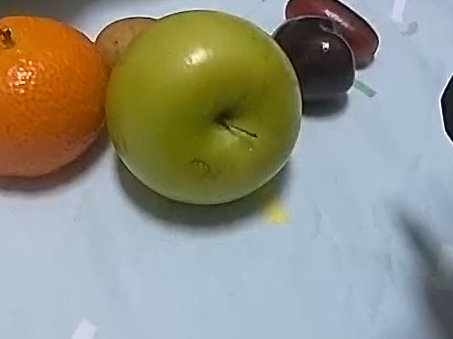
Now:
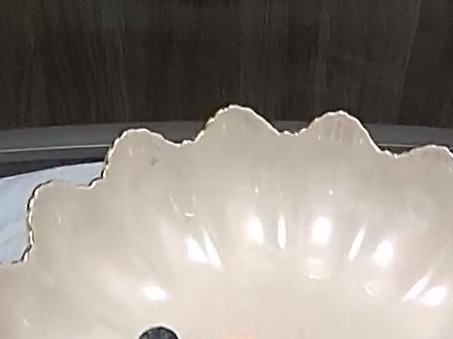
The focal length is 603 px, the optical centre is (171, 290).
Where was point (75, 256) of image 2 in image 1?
out of view
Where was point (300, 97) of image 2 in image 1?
out of view
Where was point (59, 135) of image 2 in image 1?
out of view
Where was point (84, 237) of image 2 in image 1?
out of view
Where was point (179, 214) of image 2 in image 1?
out of view
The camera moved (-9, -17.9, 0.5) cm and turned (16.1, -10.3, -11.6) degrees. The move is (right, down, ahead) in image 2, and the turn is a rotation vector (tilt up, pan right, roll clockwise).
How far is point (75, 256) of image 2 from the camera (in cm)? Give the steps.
Match in image 1: out of view, so can't triangulate
Depth ≈ 29.4 cm
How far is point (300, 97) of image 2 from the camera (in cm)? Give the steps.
Match in image 1: out of view, so can't triangulate
Depth ≈ 52.4 cm
